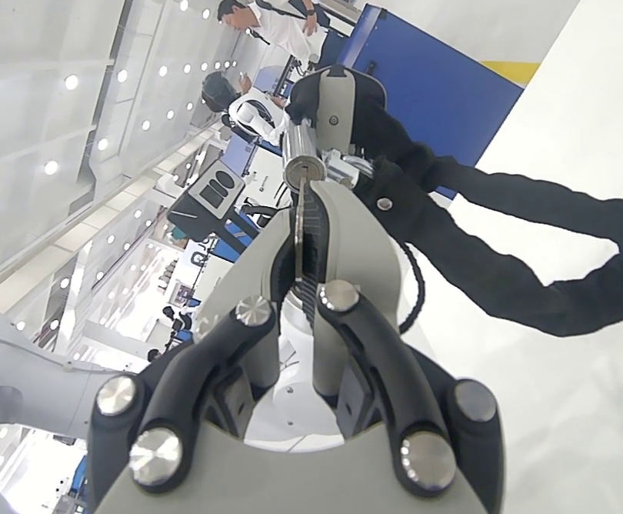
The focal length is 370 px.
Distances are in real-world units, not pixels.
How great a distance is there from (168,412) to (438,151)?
120.7 centimetres

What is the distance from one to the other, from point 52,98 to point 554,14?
467.1 centimetres

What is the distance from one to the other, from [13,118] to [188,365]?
4783 millimetres

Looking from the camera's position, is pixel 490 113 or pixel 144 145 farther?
pixel 144 145

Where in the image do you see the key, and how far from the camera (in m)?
(299, 235), 0.120 m

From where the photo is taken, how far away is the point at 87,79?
411.5cm

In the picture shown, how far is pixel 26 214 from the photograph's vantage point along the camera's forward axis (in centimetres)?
425.9

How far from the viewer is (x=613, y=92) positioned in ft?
1.40

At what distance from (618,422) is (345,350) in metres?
0.34

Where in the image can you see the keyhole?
(302, 174)

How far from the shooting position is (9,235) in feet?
13.60

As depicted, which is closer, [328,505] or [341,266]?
[328,505]

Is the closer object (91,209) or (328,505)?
(328,505)

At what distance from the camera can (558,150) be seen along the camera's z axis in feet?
1.57

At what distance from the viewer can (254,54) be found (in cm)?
557.5

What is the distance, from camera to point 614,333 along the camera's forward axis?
34.1 cm

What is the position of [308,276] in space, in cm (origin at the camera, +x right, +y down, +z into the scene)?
(-0.1, 0.6, 12.3)

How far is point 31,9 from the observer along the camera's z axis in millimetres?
2958

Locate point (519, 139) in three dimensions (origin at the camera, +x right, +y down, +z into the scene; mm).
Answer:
(310, -174, 559)
